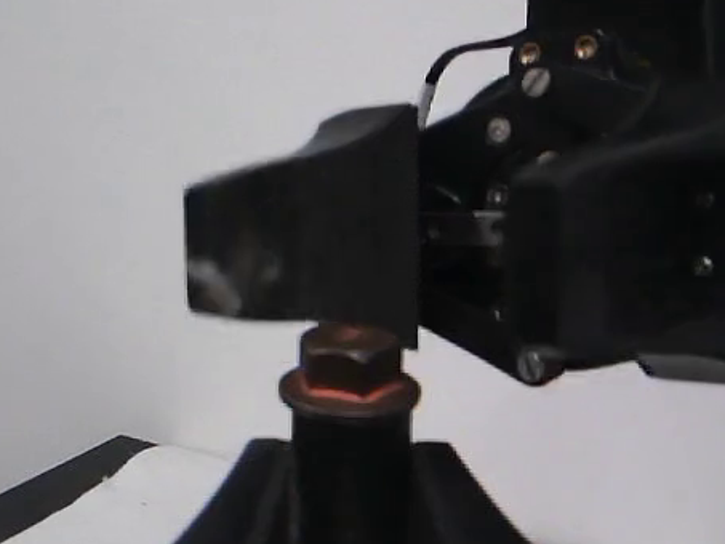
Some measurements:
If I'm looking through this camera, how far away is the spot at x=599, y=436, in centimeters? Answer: Close to 66.4cm.
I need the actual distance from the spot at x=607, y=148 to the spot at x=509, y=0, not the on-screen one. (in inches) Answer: My estimate is 19.5in.
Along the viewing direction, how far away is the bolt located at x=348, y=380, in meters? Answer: Somewhere near 0.110m.
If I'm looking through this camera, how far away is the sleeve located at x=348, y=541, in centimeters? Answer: Roughly 10.8cm from the viewpoint.
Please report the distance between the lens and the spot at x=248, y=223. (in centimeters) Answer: Somewhere near 13.0cm.
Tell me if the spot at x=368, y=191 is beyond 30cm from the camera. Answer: No.
